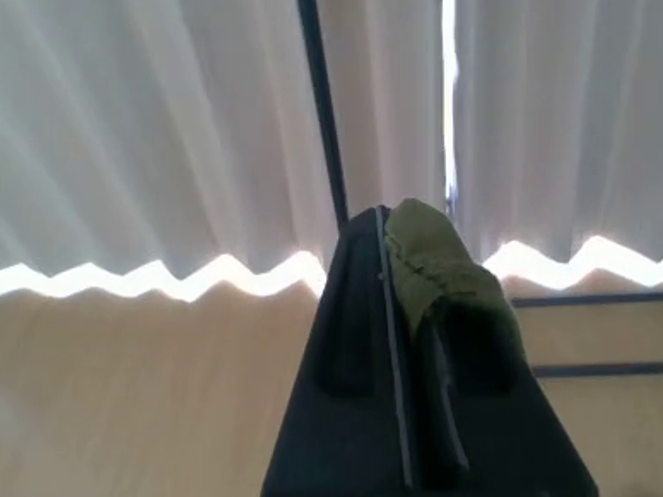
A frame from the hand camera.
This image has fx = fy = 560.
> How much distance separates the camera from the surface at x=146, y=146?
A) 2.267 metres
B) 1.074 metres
B
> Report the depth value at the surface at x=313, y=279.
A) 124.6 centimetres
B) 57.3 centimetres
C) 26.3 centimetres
A
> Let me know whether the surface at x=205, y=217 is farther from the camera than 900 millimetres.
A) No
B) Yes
B
